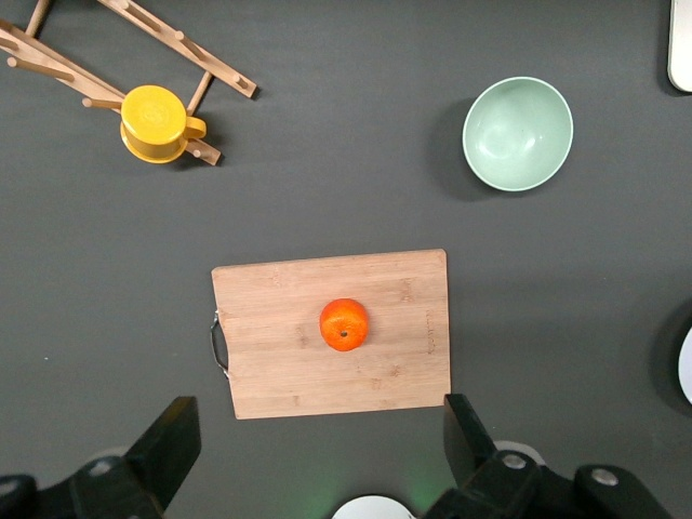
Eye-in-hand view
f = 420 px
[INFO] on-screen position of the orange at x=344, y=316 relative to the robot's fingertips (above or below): Above.
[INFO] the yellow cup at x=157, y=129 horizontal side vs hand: Left.
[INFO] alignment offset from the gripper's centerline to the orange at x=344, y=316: 0.3 centimeters to the right, 3.9 centimeters down.
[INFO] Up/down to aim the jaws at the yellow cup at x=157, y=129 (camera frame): Up.
